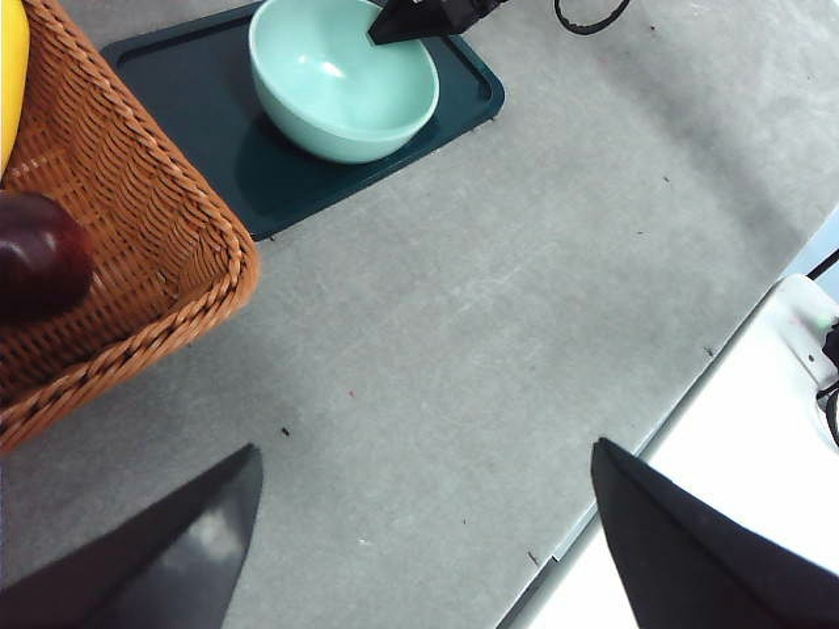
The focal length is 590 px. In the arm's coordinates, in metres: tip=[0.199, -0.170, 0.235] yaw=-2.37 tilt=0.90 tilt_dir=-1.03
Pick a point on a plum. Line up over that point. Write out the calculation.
Plum: pixel (39, 256)
Going straight down, the gripper lands at: (317, 574)
Gap right in the picture ≈ -0.137 m
Gap up in the picture ≈ 0.115 m
Picture right, in the arm's axes = (cos(yaw), sin(yaw)) = (cos(-2.37), sin(-2.37)) = (-0.717, -0.697)
Picture up, in the arm's axes = (-sin(yaw), cos(yaw)) = (0.697, -0.717)
Move = gap right × picture right + gap up × picture up = -0.137 × (-0.717, -0.697) + 0.115 × (0.697, -0.717) = (0.178, 0.013) m
Target = tip + move = (0.199, -0.170) + (0.178, 0.013) = (0.377, -0.157) m
Distance to move = √(0.178² + 0.013²) = 0.178 m
Lined up already (within 0.02 m)? 0.178 ≥ 0.02, so no
